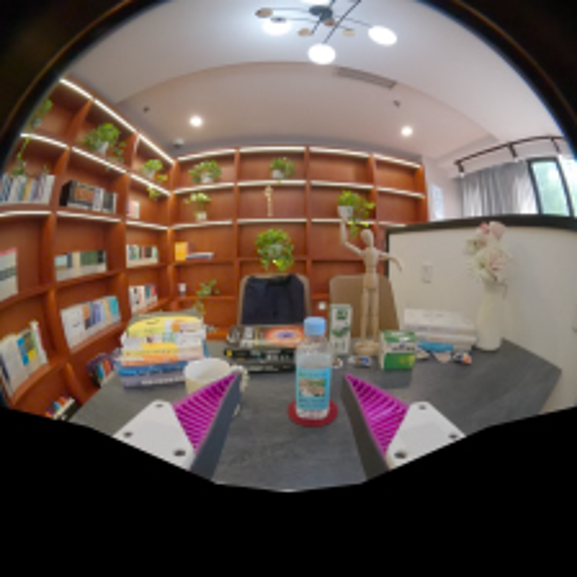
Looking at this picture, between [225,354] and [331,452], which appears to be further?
[225,354]

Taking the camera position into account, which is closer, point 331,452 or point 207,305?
point 331,452

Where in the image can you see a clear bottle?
[312, 372]

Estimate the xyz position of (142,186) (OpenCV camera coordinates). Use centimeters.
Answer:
(-154.7, -105.8, 180.7)

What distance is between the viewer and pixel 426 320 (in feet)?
1.80

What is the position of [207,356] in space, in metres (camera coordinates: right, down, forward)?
(-0.189, 0.159, 0.475)

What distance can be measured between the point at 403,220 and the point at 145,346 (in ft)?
9.38

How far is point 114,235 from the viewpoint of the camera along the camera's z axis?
1403 mm

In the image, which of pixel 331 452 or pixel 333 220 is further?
pixel 333 220

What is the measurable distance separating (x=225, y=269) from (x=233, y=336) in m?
2.03

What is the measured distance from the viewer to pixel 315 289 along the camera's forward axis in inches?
101.58

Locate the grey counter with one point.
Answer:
[503,387]

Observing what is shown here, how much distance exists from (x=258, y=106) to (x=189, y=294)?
2209 mm

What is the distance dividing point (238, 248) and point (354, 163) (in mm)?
1742

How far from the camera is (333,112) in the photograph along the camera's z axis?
1.65m

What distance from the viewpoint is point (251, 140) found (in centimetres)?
216.7

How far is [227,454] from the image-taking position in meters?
0.24

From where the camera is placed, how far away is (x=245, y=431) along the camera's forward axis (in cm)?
29.0

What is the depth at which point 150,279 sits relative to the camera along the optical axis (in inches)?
85.67
